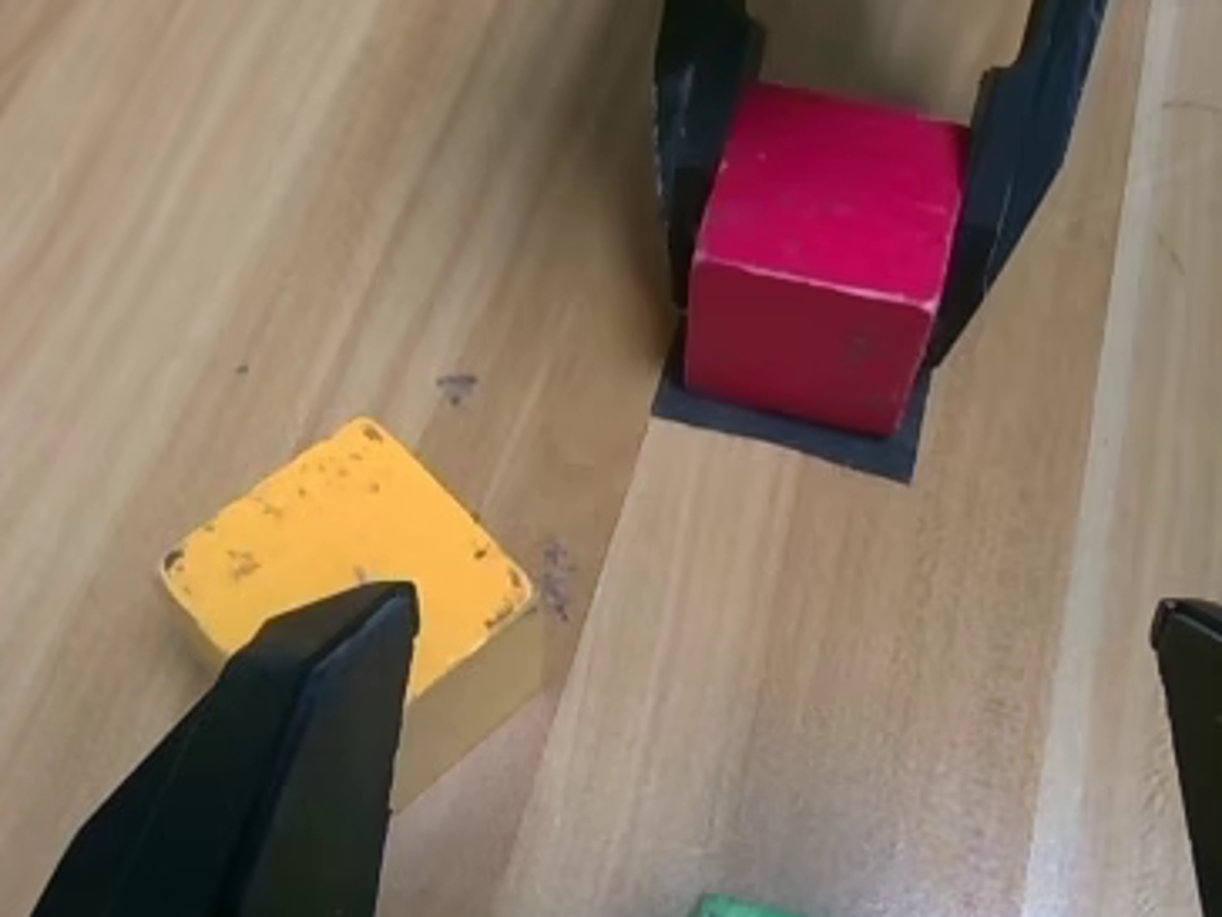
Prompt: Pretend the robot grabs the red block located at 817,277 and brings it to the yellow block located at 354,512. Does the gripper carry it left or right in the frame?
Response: left

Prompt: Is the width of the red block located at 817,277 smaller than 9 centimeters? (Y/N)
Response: Y

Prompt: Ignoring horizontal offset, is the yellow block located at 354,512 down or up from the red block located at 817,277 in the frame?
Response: down

